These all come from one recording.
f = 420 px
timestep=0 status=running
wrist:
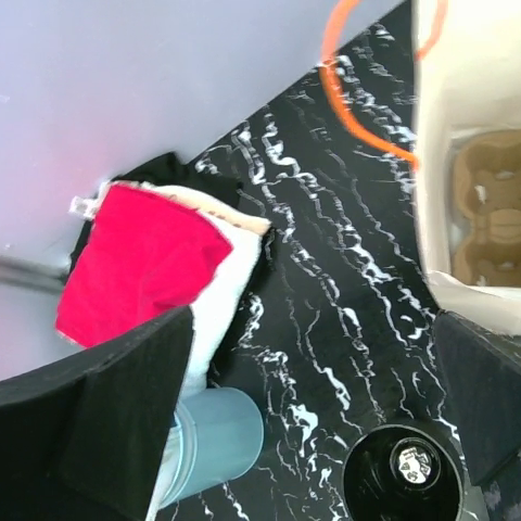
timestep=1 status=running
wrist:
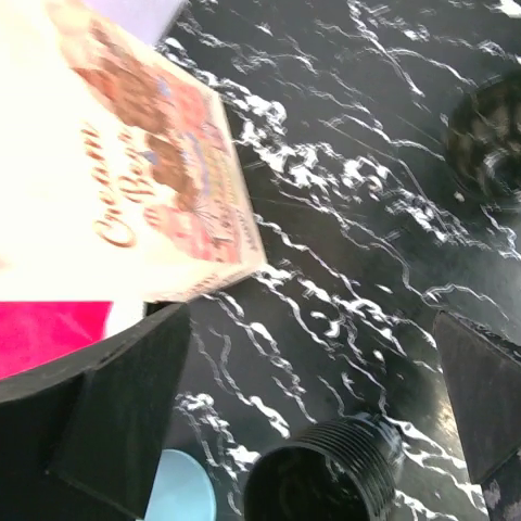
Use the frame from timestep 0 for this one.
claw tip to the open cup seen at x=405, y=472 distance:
292 millimeters
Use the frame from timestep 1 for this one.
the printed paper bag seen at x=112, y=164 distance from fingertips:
207 millimeters
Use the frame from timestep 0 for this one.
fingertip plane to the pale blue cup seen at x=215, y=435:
55 millimeters
